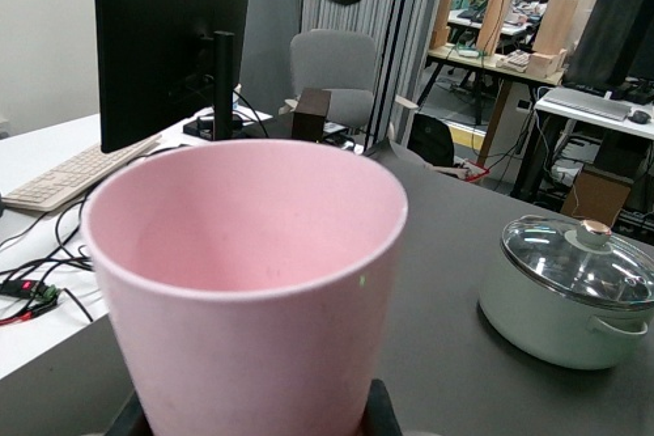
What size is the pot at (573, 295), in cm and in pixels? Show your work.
True size: about 21.6 cm
Edge pixels: (538, 356), (603, 225)
Apparent size = sqrt((603 - 538)^2 + (356 - 225)^2) = 146 px
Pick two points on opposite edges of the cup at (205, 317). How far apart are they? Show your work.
True size: about 5.6 cm
Edge pixels: (105, 298), (377, 351)
Apparent size = sqrt((377 - 105)^2 + (351 - 298)^2) = 277 px
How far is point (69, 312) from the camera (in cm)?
75.7
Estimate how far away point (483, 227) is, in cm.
110.0
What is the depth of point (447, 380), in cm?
71.7
